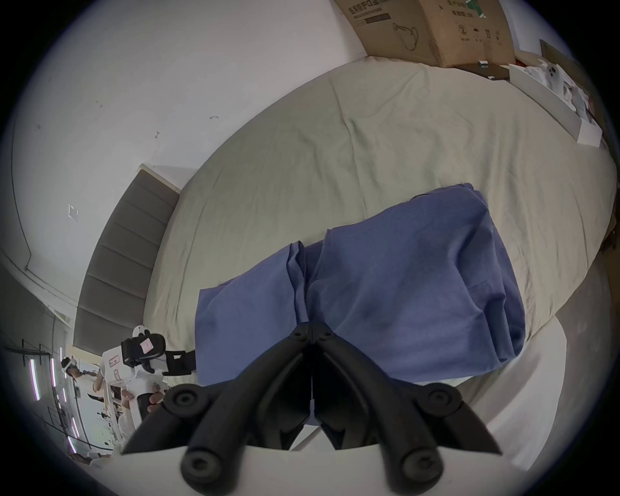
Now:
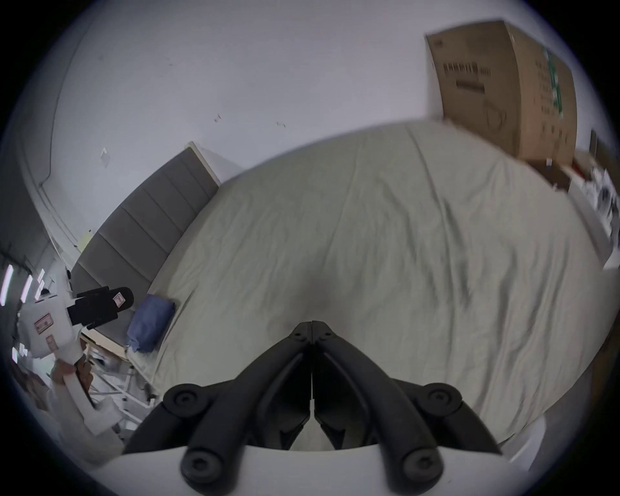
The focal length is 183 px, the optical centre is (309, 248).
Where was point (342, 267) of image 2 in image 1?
[262, 211]
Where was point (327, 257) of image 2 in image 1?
[252, 208]
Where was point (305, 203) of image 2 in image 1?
[237, 174]
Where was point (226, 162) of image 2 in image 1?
[179, 170]
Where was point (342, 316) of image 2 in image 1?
[264, 250]
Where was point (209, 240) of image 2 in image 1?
[176, 240]
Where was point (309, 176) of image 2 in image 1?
[242, 151]
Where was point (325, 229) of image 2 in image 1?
[251, 187]
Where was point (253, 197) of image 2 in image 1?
[203, 189]
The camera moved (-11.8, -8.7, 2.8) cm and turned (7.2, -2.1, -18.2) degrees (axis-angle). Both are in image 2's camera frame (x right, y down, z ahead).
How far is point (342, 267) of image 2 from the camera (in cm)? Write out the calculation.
Same point in image 1: (262, 211)
Lens distortion: small
Corrected for the turn = (262, 211) rotated by (-7.2, 2.1, 18.2) degrees = (280, 223)
Parallax in x = 280 - 342 = -62 px
Pixels from centre = 280 - 309 = -29 px
Depth = (focal length × move right - pixels from centre × move ahead) / parallax = (183 × (-11.8) - (-29) × 2.8) / (-62) = (-2159.4 - (-81.2)) / (-62) = -2078.2 / (-62) = 33.5 cm
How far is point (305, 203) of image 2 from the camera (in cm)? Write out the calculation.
Same point in image 1: (237, 174)
Lens distortion: too large to triangulate
Depth by eye ≈ 51.8 cm
